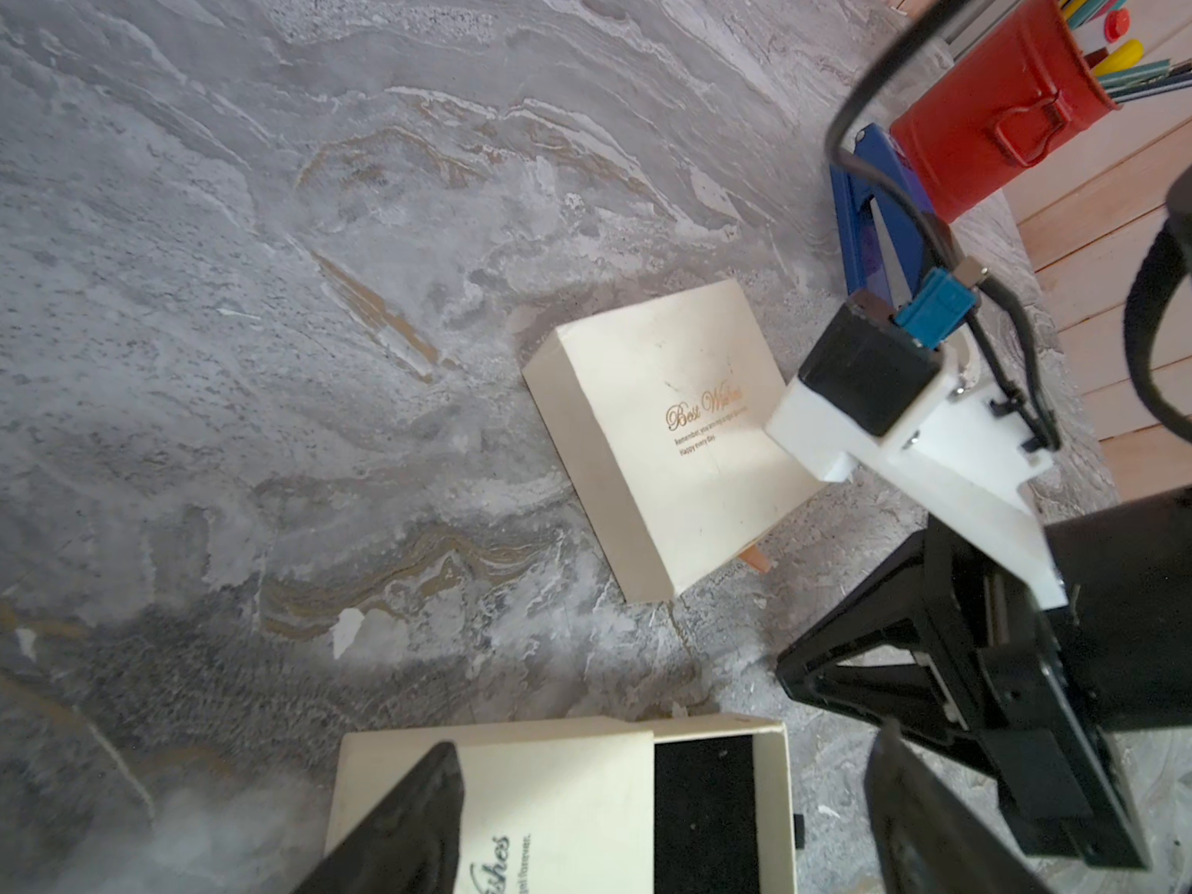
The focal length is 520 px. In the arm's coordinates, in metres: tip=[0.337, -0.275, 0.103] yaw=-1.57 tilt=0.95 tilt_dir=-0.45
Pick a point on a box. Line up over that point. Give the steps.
Box: pixel (564, 797)
Going straight down, the gripper lands at: (559, 727)
Gap right in the image ~ 0.002 m
Gap up in the image ~ -0.016 m
Image right, in the arm's axes = (cos(yaw), sin(yaw)) = (cos(-1.57), sin(-1.57)) = (0.001, -1.000)
Image up, in the arm's axes = (-sin(yaw), cos(yaw)) = (1.000, 0.001)
Move = gap right * image right + gap up * image up = 0.002 * (0.001, -1.000) + (-0.016) * (1.000, 0.001) = (-0.016, -0.002) m
Goal = tip + move = (0.337, -0.275) + (-0.016, -0.002) = (0.321, -0.277) m
Distance to move = sqrt((-0.016)**2 + (-0.002)**2) = 0.016 m
Lined up before moving (within 0.02 m)? 0.016 < 0.02, so yes
